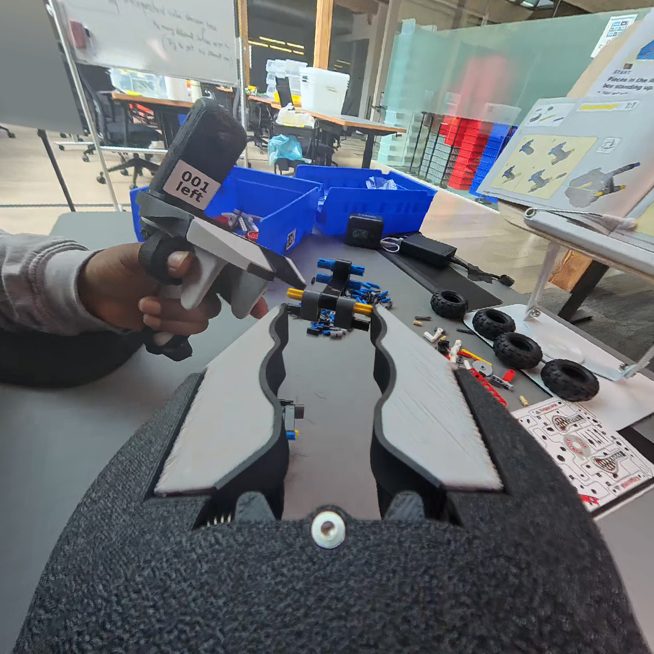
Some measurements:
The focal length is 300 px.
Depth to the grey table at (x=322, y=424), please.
approximately 28.5 cm

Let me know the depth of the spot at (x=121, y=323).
approximately 27.7 cm

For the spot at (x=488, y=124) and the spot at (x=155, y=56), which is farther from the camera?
the spot at (x=488, y=124)

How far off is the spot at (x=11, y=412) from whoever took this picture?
approximately 26.2 cm

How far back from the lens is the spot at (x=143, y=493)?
approximately 6.0 cm

